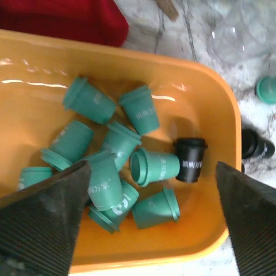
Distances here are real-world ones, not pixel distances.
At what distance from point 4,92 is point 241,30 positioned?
0.744 ft

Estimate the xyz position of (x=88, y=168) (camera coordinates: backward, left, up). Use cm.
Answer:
(-14.7, 3.1, -1.9)

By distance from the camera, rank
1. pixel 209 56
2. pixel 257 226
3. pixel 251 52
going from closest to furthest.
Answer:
pixel 257 226, pixel 251 52, pixel 209 56

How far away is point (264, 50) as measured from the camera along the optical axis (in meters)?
0.213

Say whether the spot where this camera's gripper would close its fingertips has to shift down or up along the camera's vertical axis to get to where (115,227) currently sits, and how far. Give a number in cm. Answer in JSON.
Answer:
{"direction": "down", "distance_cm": 5.7}

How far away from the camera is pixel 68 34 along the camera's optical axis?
226 mm

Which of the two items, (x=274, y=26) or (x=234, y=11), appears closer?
(x=234, y=11)

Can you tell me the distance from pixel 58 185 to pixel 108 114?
11.5 centimetres

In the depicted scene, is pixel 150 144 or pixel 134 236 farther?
pixel 150 144

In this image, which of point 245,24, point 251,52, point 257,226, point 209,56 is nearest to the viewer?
point 257,226

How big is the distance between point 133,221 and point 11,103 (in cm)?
15.9

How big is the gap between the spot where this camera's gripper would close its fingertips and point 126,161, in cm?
6.3

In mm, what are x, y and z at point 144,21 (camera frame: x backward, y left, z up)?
(-251, -8, 130)

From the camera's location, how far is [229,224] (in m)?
0.119

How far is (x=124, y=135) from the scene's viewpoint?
0.200m

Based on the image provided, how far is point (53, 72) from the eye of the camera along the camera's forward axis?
0.208m

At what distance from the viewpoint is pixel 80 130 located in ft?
0.660

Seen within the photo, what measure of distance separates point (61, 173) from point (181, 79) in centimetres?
14.0

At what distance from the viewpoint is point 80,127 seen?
202 millimetres

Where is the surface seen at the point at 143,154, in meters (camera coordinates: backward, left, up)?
(-0.206, -0.006, -0.015)

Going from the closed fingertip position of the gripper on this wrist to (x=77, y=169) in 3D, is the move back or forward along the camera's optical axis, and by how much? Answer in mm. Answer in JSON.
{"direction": "back", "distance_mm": 23}

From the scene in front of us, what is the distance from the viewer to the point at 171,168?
0.699 feet

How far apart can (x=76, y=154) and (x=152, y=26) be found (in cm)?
16.7

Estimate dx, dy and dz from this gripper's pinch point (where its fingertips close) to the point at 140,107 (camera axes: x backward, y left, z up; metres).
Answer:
(-0.059, 0.002, 0.047)

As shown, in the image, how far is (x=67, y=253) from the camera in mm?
113

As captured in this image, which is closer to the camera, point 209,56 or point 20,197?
point 20,197

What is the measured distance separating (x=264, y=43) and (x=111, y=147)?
6.82 inches
